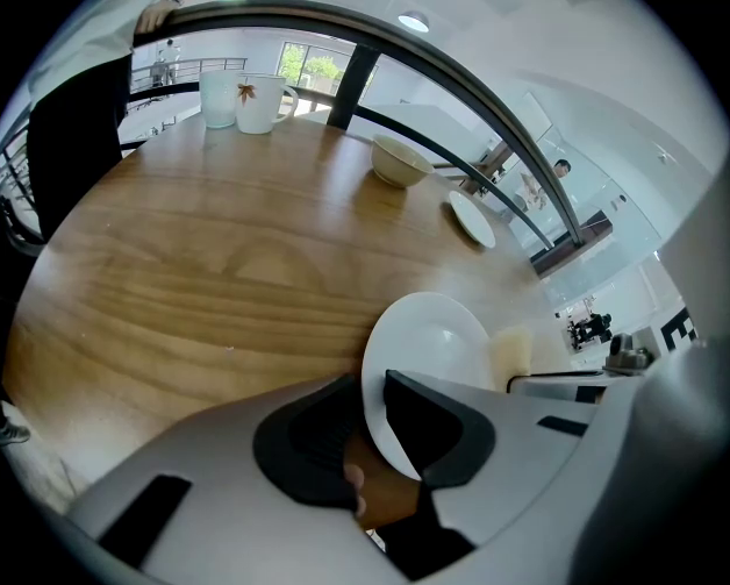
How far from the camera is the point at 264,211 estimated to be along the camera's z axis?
0.142m

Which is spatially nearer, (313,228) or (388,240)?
(313,228)

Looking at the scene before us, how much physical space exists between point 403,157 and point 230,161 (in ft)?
0.896

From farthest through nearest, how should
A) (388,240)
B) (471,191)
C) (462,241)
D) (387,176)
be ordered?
(471,191) > (462,241) > (387,176) > (388,240)

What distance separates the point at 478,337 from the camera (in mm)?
152

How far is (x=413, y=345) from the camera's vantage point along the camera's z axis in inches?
5.18

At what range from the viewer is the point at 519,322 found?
23.6cm

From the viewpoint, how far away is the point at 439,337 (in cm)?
14.3

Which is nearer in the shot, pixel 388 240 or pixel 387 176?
pixel 388 240

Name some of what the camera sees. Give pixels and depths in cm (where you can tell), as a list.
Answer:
- railing (458, 90)
- plate (428, 344): 13.7 cm
- sponge (512, 354): 12.8 cm

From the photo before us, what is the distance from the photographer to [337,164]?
22.8 centimetres

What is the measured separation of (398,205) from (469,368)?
0.724 ft

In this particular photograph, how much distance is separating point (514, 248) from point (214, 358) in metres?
0.652

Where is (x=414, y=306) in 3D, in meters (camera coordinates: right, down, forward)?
(0.040, 0.011, 0.141)

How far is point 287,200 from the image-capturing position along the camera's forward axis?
0.158 meters

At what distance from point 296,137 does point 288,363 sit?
0.339 metres

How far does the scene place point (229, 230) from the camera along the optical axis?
12.0 cm

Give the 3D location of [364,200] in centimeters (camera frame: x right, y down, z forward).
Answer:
(-0.1, -11.6, 20.7)
